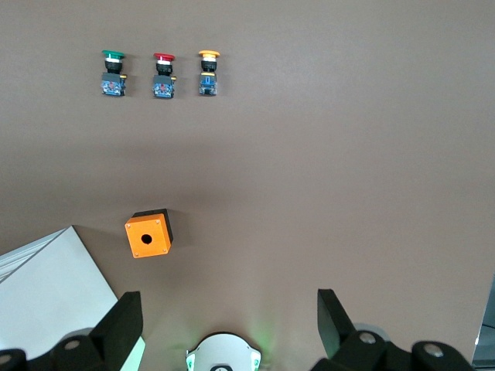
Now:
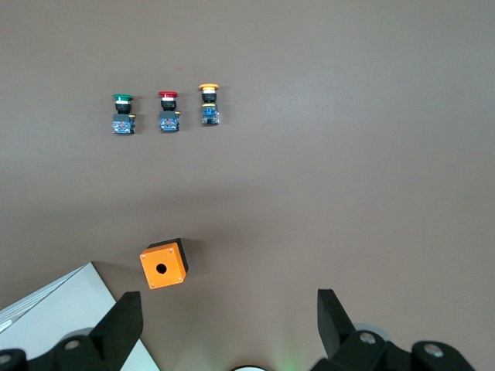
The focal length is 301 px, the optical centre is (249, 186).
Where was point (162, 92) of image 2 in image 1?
[158, 54]
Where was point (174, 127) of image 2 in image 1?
[168, 94]
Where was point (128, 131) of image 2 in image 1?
[117, 92]
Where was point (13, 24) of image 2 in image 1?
out of view
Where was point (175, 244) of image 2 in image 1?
[161, 215]
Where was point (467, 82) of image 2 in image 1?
[471, 79]
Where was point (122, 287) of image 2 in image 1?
[105, 253]
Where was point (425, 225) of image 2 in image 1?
[406, 215]
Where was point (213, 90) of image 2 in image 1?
[214, 58]
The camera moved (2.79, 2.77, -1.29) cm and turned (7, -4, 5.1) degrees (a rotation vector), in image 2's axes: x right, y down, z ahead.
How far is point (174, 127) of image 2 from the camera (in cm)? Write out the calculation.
Match in image 1: (168, 94)
Lens distortion: small
With the camera's turn undone = (168, 94) rotated by (-7, 4, -5.1) degrees = (186, 140)
Shift in y = 140 - 127 = 13 px
Pixels from centre = 140 - 186 = -46 px
Depth = (focal length · move down - pixels from centre · move ahead) / shift = (301 · 2.77 - (-46) · (-1.29)) / 13 = (833.77 - 59.34) / 13 = 774.43 / 13 = 59.6 cm
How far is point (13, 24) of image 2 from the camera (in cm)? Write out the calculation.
Match in image 1: out of view, so can't triangulate
Estimated depth ≈ 59.0 cm
